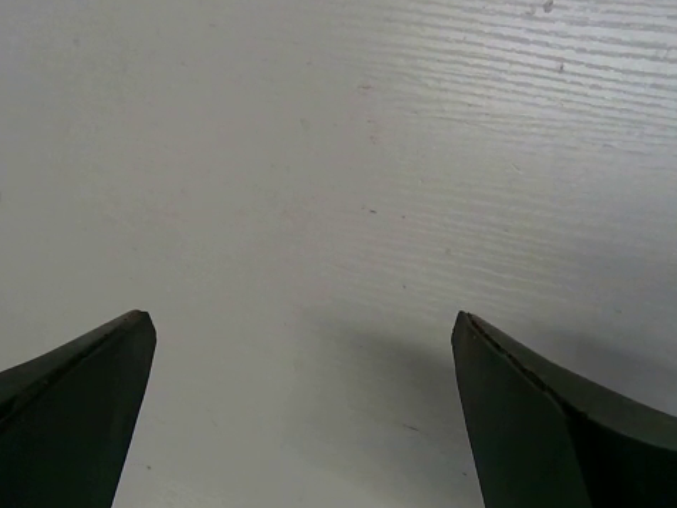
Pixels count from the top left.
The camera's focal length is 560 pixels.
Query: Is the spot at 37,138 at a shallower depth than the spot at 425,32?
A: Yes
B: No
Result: B: No
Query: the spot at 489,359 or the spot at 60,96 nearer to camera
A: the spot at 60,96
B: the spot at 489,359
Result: B: the spot at 489,359
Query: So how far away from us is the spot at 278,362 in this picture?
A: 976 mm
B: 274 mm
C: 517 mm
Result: B: 274 mm
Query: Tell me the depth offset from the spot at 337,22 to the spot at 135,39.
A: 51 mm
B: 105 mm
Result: A: 51 mm
